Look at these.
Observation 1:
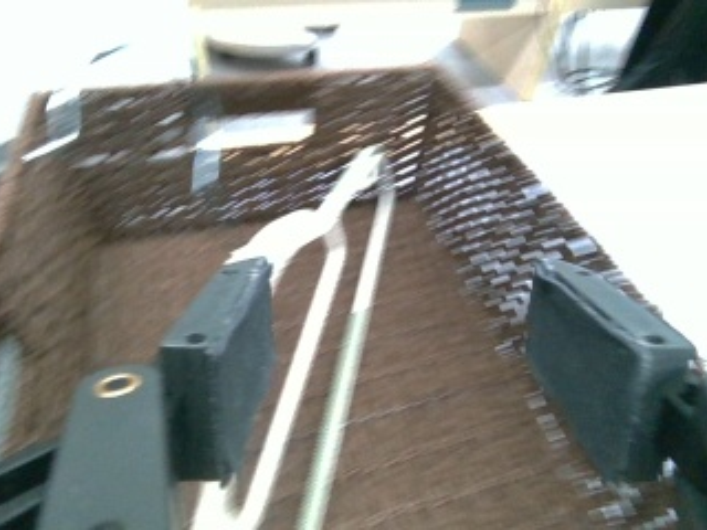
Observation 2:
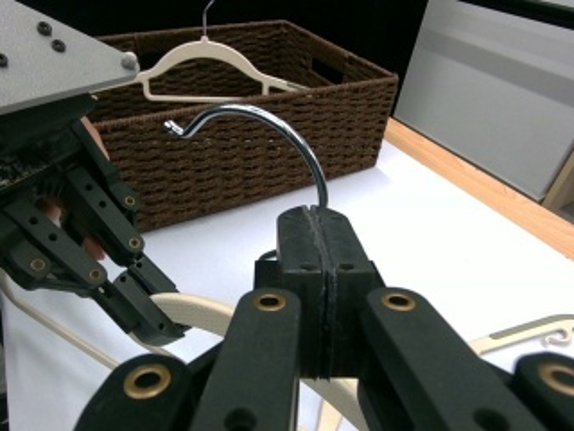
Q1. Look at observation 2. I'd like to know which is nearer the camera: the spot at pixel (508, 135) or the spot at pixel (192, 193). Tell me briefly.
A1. It's the spot at pixel (192, 193).

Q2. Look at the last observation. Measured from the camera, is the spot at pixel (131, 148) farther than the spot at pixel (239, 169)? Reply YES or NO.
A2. NO

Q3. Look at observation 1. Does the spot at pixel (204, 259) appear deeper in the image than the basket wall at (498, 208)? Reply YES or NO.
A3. YES

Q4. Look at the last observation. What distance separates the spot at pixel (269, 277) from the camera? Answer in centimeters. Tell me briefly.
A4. It's 9.4 cm away.

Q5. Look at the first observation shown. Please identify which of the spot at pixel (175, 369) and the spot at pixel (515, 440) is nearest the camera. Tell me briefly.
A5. The spot at pixel (175, 369) is nearer.

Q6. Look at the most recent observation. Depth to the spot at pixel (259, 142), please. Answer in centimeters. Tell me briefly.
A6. 39.4 cm from the camera.

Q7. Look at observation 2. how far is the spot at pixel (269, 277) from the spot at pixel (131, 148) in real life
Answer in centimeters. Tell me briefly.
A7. My estimate is 28.2 cm.

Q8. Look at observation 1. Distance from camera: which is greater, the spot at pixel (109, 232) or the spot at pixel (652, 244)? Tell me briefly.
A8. The spot at pixel (652, 244), I'd say.

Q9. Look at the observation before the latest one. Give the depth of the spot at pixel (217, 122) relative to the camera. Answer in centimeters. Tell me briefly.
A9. 32.1 cm or so.

